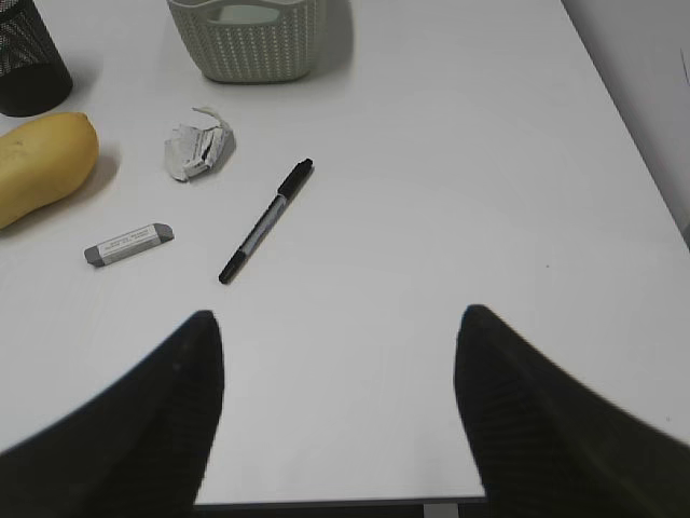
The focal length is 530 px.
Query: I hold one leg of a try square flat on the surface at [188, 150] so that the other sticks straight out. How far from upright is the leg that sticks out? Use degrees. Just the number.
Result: 23
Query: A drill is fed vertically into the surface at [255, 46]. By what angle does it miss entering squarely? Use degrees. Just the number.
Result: 81
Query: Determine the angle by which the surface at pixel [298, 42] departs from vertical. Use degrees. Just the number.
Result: 11
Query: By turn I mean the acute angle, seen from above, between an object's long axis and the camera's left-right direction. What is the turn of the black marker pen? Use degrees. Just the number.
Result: 64
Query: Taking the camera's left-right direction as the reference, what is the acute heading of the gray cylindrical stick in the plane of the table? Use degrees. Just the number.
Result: 28
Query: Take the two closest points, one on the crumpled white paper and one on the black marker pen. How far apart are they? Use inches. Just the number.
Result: 2.5
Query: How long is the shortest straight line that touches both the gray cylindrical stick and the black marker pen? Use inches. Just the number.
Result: 2.2
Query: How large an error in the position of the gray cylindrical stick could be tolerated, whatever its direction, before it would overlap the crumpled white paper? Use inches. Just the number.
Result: 2.1
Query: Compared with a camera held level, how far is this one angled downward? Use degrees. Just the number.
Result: 55
